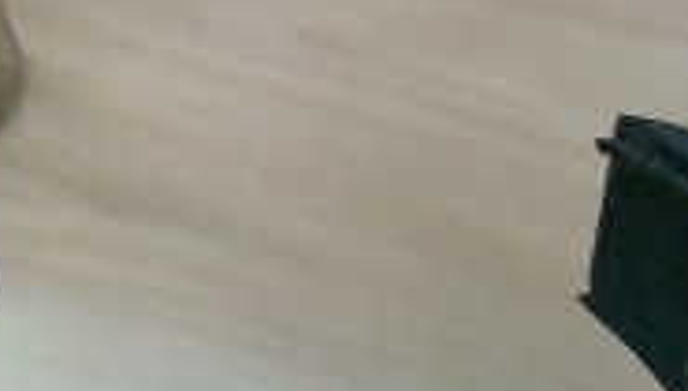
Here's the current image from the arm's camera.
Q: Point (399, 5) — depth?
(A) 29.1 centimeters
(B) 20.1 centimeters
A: (A)
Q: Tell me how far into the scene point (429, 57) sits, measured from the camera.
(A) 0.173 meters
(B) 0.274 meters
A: (B)
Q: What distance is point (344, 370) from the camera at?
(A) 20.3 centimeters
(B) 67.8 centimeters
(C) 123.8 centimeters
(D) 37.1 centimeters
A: (A)
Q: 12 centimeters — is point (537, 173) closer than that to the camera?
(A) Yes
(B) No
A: (B)
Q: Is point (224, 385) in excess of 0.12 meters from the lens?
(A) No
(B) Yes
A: (B)
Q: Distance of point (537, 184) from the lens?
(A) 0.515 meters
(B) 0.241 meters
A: (B)
